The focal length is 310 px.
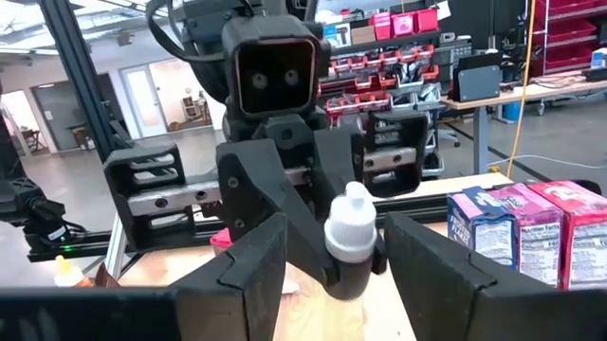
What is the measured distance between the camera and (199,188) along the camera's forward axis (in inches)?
6.50

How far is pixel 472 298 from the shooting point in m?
0.058

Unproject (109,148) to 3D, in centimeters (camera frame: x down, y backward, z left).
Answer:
(-4.4, -54.2, 34.8)

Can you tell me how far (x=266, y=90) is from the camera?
0.575 ft

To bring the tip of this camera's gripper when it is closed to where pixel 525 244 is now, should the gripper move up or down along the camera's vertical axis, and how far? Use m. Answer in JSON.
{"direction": "down", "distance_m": 0.052}

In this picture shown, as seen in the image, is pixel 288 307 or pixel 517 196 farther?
pixel 288 307

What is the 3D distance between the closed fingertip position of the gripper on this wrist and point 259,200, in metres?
0.056

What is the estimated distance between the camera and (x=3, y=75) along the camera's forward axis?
3.793 m

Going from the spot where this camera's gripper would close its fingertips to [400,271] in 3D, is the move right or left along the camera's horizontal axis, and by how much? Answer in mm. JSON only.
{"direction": "right", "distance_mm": 18}

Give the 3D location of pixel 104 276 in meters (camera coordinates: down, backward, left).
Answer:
(0.113, -0.331, 0.218)

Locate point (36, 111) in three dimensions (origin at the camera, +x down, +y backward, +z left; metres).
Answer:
(-0.801, -3.945, 3.494)

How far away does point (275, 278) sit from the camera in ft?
0.278

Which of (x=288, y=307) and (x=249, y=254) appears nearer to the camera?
(x=249, y=254)

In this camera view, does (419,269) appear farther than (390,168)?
No

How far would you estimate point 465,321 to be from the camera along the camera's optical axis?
0.061 metres

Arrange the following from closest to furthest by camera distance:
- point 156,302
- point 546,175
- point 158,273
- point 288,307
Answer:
point 156,302 < point 288,307 < point 158,273 < point 546,175

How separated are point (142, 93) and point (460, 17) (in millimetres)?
4495

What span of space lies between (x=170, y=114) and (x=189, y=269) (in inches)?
169.51

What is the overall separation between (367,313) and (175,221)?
280mm

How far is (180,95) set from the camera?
168.93 inches

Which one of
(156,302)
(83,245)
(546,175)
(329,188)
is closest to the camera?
(156,302)

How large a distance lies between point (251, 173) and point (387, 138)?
10.0 cm

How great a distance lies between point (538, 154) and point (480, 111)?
1205 millimetres

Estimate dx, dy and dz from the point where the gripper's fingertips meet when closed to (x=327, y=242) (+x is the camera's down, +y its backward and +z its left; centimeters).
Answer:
(0.7, -0.1, 0.2)

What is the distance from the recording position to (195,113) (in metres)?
4.330

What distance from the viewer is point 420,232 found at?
85mm

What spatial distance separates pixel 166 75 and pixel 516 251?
469.8 cm
